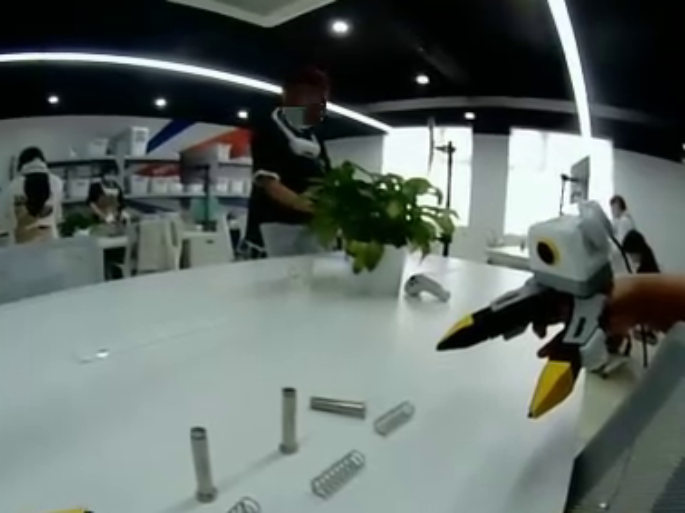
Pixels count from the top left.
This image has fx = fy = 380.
How far away from the viewer does the pins at (289, 419) sit?

0.3 meters.

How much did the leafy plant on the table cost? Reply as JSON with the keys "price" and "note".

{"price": null, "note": "The price can't be told from the photo."}

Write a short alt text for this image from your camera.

A white table with metal springs and cylinders, a leafy plant, and a hand holding a gripper with yellow-tipped fingers.

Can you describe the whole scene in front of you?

A large white table holds some metal springs and cylindrical metal parts, with a leafy green plant in a white pot farther back. A person in dark clothing stands behind the plant, and a hand on the right holds a white and black gripper with yellow-tipped fingers. In the background, other people are in a room with shelves, bright windows and a dark ceiling with strip lights.

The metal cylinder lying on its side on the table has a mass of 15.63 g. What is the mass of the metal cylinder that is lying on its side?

15.63 g

